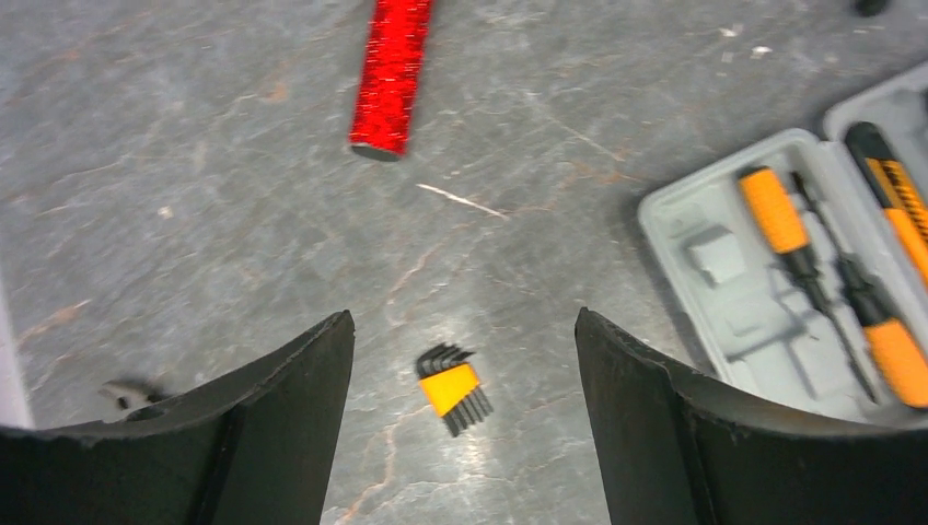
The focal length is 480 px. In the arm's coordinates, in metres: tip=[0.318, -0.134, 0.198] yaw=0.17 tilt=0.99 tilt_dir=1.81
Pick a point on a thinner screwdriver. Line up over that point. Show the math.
Thinner screwdriver: at (772, 207)
Spot straight below the gripper: (494, 318)
Error right in the picture ~ 0.175 m
Error up in the picture ~ 0.070 m
Picture right, in the arm's axes = (cos(yaw), sin(yaw)) = (cos(0.17), sin(0.17)) = (0.986, 0.169)
Picture up, in the arm's axes = (-sin(yaw), cos(yaw)) = (-0.169, 0.986)
Move = error right * picture right + error up * picture up = 0.175 * (0.986, 0.169) + 0.070 * (-0.169, 0.986) = (0.161, 0.099) m
New position = tip + move = (0.318, -0.134) + (0.161, 0.099) = (0.479, -0.035) m
Distance to move = sqrt(0.161**2 + 0.099**2) = 0.189 m
Lined up before the move (within 0.02 m)? 0.189 >= 0.02, so no
